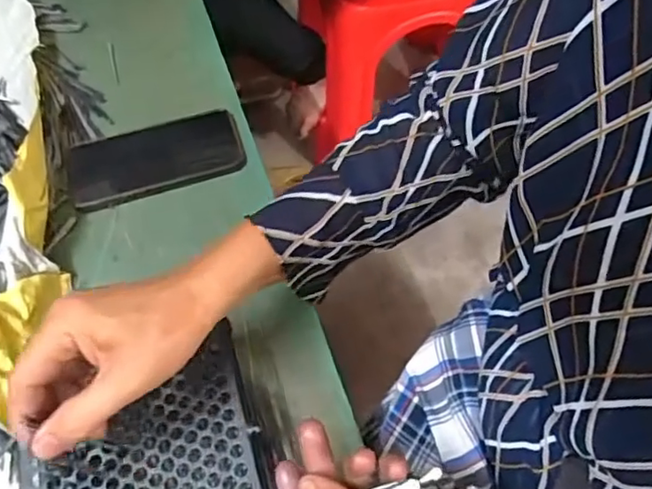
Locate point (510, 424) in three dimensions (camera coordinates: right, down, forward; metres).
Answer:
(0.128, 0.125, 0.410)

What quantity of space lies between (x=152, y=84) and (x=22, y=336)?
1.007 ft

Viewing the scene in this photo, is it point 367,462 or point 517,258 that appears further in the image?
point 517,258

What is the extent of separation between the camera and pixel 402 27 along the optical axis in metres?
0.979

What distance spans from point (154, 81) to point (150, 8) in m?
0.130

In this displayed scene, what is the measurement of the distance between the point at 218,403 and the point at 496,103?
0.262 metres

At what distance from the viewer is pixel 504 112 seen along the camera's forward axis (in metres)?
0.358

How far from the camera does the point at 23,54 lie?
62.6 centimetres

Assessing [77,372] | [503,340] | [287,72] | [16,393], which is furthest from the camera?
[287,72]

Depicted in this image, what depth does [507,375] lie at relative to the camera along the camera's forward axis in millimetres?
420

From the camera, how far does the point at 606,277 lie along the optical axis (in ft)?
0.952

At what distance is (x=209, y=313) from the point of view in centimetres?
33.5

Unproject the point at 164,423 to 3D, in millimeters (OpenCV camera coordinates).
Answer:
(-106, 117, 386)

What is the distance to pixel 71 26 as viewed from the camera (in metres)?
0.677

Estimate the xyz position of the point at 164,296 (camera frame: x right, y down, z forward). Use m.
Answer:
(-0.089, 0.028, 0.321)

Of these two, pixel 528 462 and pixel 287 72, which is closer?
pixel 528 462

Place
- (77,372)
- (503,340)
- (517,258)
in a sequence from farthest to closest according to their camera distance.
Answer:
1. (503,340)
2. (517,258)
3. (77,372)

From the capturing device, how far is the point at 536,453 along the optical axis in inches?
15.38

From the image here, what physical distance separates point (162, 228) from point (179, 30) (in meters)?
0.264

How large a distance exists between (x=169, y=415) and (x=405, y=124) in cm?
24.8

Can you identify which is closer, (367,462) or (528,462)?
(367,462)

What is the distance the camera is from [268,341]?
46.3cm

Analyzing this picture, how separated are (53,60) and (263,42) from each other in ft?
1.591
